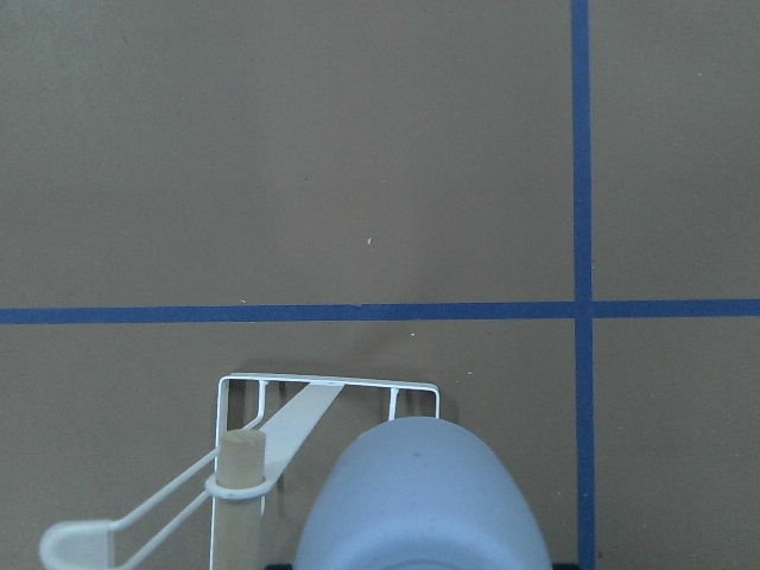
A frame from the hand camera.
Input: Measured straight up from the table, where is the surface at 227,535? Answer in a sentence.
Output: Measured up from the table, the surface at 227,535 is at 17.6 cm.
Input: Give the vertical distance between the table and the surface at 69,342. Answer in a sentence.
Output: Measured up from the table, the surface at 69,342 is at 0.0 cm.
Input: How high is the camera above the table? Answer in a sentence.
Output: The camera is 33.2 cm above the table.
